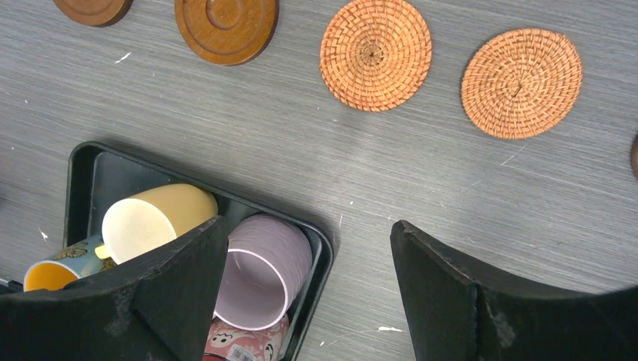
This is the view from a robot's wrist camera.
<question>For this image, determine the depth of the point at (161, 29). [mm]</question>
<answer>354 mm</answer>
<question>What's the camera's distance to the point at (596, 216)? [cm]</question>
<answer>31.5 cm</answer>
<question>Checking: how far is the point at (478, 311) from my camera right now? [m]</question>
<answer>0.071 m</answer>
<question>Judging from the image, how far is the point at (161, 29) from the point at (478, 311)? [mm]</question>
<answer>402 mm</answer>
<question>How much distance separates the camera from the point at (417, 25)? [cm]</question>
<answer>30.1 cm</answer>
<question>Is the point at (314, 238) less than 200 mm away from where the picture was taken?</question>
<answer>no</answer>
